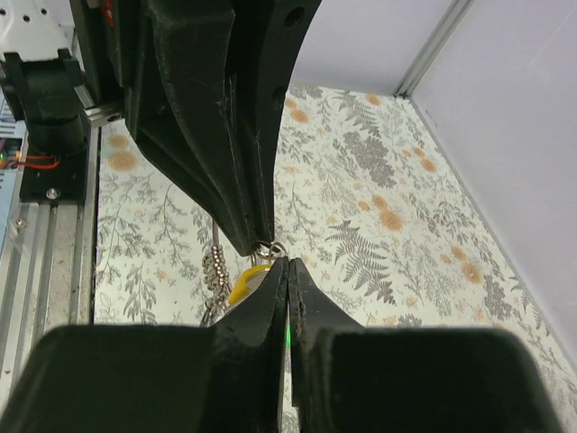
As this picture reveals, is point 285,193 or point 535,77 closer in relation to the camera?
point 285,193

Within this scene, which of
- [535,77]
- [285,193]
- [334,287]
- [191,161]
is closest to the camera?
[191,161]

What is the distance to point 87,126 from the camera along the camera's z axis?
0.500 meters

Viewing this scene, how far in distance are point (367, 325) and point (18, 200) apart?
0.480 meters

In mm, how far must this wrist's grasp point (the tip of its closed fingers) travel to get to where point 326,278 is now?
377

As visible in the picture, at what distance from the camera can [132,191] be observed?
491 millimetres

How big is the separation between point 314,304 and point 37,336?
1.282 ft

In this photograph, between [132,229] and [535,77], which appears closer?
[132,229]

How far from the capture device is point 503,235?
0.710 m

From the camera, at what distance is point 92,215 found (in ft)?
1.490

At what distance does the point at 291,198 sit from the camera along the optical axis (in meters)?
0.583

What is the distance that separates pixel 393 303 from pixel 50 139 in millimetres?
520

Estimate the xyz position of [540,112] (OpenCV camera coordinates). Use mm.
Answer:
(457, -199, 640)

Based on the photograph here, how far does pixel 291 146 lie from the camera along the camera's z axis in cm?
65.5

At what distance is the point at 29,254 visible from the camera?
1.315 feet

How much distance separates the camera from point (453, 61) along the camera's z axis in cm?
81.2

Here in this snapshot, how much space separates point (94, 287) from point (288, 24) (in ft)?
1.318

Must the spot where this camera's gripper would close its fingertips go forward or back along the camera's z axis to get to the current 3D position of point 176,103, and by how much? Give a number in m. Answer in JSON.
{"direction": "back", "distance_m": 0.040}

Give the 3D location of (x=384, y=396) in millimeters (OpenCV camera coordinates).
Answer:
(8, 15, 31)

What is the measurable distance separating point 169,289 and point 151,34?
1.240 ft

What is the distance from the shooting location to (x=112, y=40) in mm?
106

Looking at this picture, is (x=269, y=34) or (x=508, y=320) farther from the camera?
(x=508, y=320)

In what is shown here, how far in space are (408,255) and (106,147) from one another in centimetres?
50.7

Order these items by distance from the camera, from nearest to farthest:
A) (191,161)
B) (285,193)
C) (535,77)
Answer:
(191,161), (285,193), (535,77)

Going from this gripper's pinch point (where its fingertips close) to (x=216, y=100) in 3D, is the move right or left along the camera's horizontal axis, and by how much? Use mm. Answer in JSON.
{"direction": "left", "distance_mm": 25}

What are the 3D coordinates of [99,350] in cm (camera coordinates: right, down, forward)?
(-1.8, 1.2, 3.3)

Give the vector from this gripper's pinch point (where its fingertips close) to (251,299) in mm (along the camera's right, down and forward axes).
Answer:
(-10, 3, -52)
